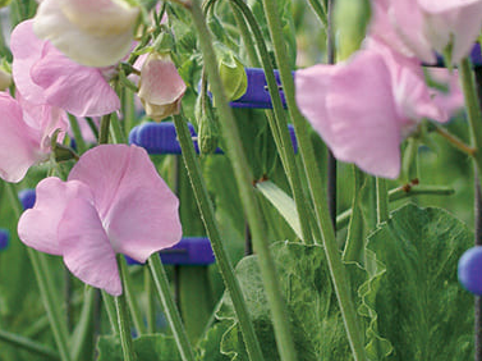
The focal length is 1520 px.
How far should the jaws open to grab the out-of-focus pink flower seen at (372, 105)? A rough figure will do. 4 cm
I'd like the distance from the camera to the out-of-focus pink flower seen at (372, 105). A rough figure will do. 40 cm
